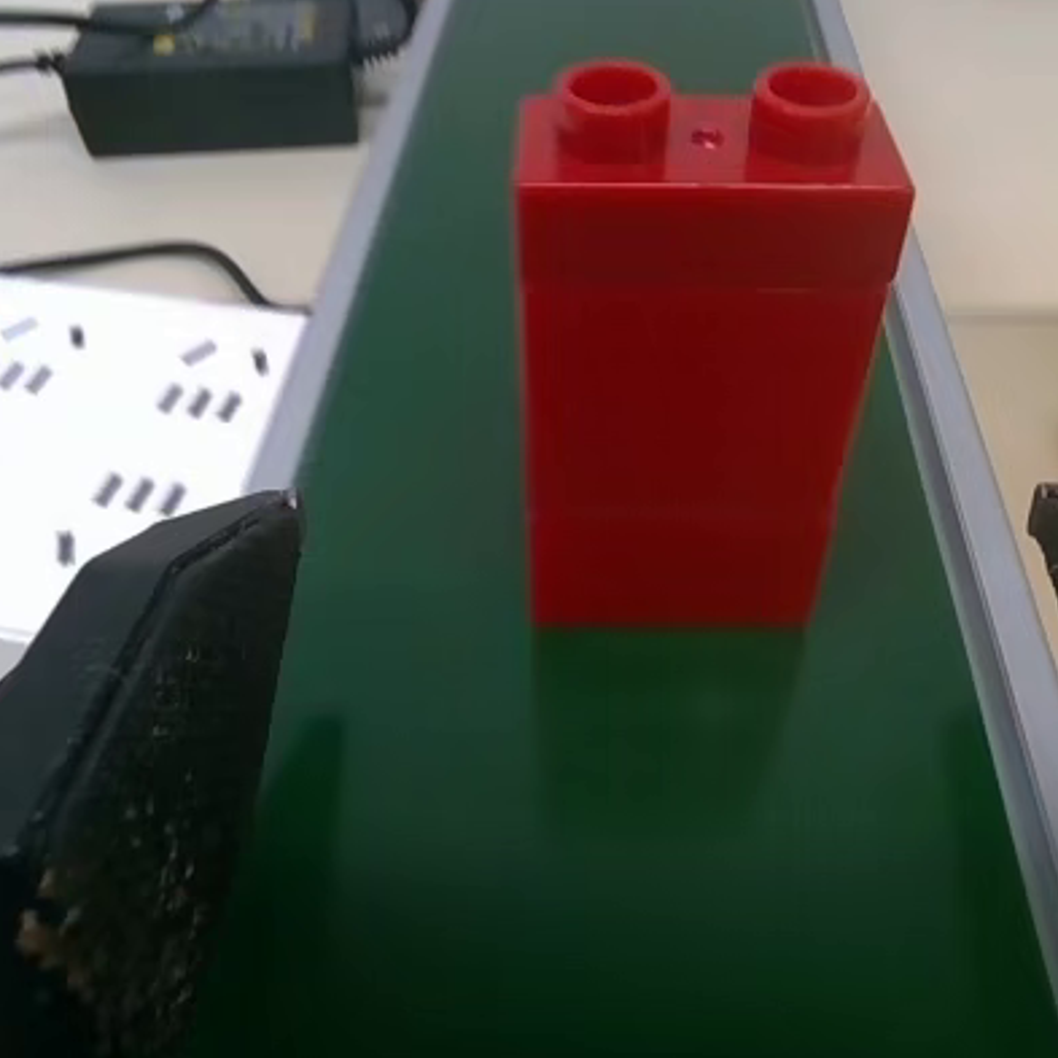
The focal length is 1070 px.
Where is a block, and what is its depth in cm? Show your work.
Pixel: (706, 343)
Edge pixels: (523, 344), (873, 344)
Size in the image = 873 − 523 = 350 px
True size ≈ 3.1 cm
Distance from the camera = focal length × true size / size in the image = 1070 × 3.1 / 350 = 9.5 cm
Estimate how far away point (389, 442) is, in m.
0.145
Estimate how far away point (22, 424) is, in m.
0.211
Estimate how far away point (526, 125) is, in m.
0.091
